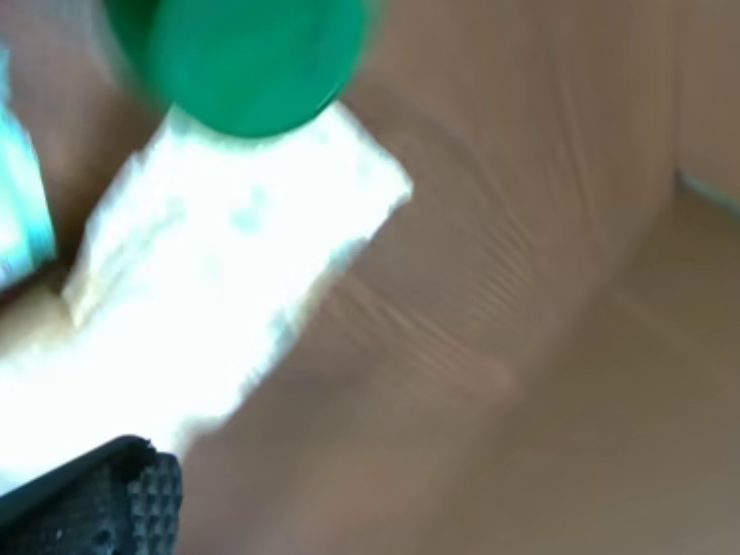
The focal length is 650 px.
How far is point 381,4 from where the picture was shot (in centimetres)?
30.3

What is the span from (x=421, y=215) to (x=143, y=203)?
0.754 feet

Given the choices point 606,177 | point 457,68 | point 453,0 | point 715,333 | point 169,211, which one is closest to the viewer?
point 169,211

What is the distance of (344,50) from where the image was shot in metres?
0.186

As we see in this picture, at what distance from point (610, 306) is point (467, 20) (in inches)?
25.73

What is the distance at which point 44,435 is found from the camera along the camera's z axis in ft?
0.935

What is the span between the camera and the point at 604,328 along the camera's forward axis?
0.897 metres

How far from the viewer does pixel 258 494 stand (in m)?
0.517

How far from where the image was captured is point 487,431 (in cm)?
90.0

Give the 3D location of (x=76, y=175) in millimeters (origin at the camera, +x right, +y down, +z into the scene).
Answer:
(-106, -38, 254)

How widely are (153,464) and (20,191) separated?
0.152 meters

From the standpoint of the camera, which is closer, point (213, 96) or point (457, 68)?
point (213, 96)

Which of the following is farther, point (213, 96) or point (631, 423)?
point (631, 423)

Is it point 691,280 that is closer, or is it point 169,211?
point 169,211

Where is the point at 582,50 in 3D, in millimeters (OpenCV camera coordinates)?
(161, -173, 464)

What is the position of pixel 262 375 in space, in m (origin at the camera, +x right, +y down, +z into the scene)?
(-0.064, 0.061, 0.422)

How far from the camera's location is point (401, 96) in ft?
1.155

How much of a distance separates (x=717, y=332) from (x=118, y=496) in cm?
90.6

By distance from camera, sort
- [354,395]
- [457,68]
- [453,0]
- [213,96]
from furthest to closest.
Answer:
[354,395] → [457,68] → [453,0] → [213,96]

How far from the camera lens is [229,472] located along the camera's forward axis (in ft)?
1.524

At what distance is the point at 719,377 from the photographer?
818 millimetres

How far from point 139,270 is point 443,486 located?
73.4 cm

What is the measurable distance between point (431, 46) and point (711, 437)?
705 mm
